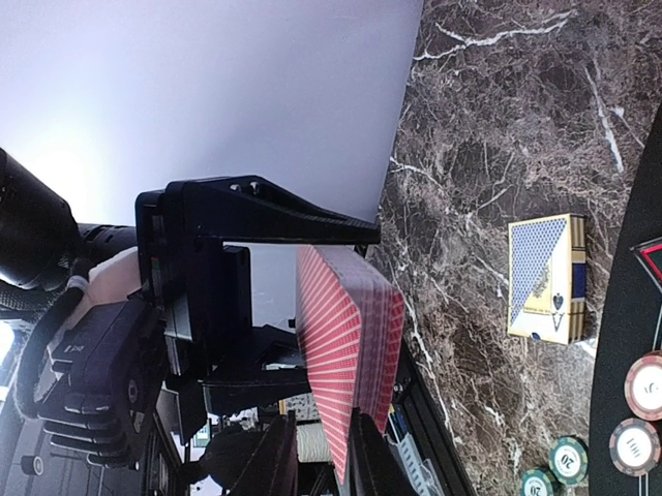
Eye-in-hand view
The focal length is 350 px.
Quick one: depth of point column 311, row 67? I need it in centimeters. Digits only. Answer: 48.0
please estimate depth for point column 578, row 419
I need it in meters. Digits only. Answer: 0.190
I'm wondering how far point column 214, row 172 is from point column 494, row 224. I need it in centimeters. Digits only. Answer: 41.8
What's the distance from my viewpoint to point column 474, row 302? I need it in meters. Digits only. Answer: 0.333
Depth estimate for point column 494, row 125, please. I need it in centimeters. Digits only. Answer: 30.1
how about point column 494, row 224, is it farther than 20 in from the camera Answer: No.
